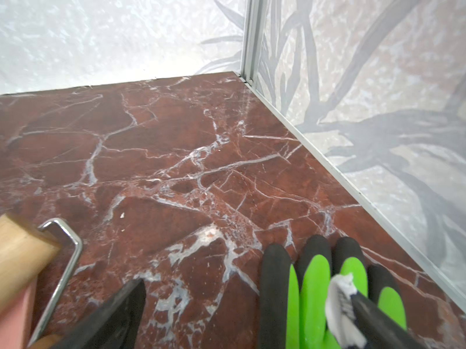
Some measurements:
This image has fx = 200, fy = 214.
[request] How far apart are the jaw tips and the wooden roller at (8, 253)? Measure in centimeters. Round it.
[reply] 14 cm
